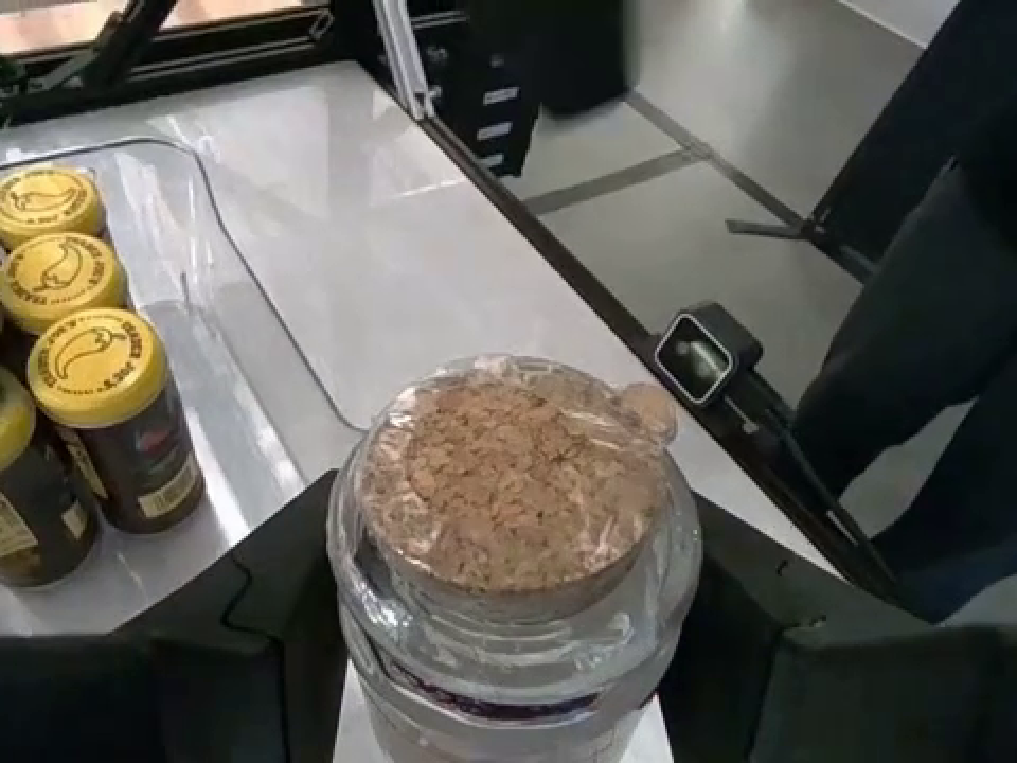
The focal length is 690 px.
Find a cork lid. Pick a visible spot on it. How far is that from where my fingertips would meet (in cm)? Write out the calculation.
Where the fingertips would meet: at (487, 507), depth ≈ 11.0 cm
Cork lid: at (515, 499), depth ≈ 6.8 cm
Ahead = object depth − fingertip depth = 6.8 − 11.0 = -4.2 cm
Right of the fingertips ≈ -0.1 cm
Down from the fingertips ≈ -0.8 cm
Straight-line distance = √(ahead² + right² + down²) = √((-4.2)² + (-0.1)² + (-0.8)²) = 4.3 cm
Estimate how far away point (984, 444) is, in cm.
71.0
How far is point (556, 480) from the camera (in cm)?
7.0
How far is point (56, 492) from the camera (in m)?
0.275
